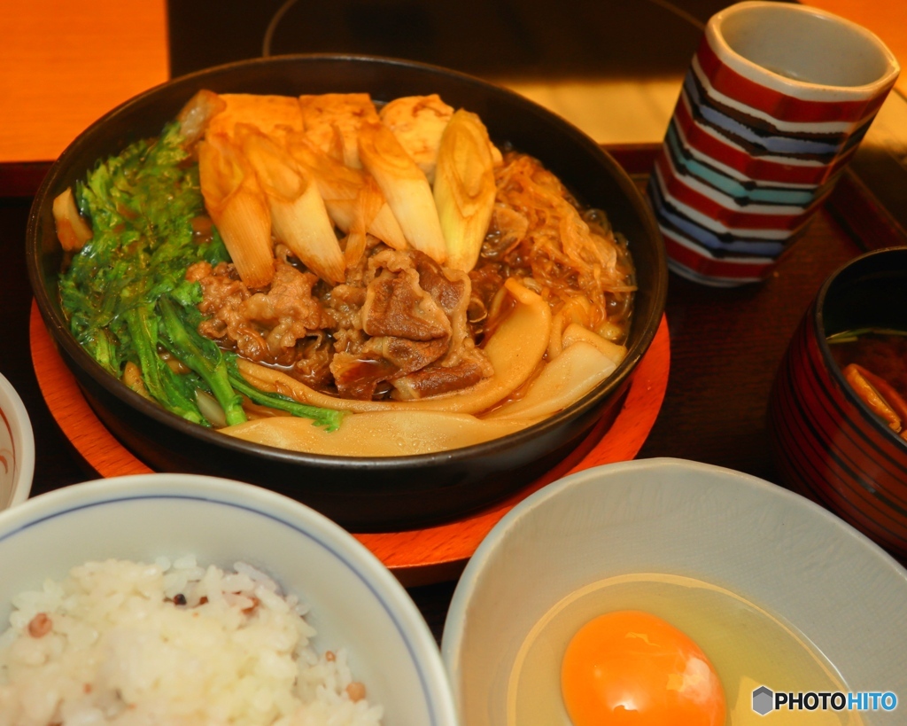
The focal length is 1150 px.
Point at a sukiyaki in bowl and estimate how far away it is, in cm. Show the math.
Position in the image: (381, 264)
Edges: (32, 277), (648, 341)
Size in the image = sqrt((648 - 32)^2 + (341 - 277)^2) = 619 px
Actual size ≈ 19.2 cm
Distance = focal length * actual size / size in the image = 1150 * 19.2 / 619 = 35.7 cm
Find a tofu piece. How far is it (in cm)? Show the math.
Position in the image: (257, 113)
Edges: (212, 118), (299, 111)
Size in the image = sqrt((299 - 212)^2 + (118 - 111)^2) = 87 px
Actual size ≈ 3.2 cm
Distance = focal length * actual size / size in the image = 1150 * 3.2 / 87 = 42.3 cm
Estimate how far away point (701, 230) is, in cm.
43.1
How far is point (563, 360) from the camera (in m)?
0.36
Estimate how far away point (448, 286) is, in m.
0.37
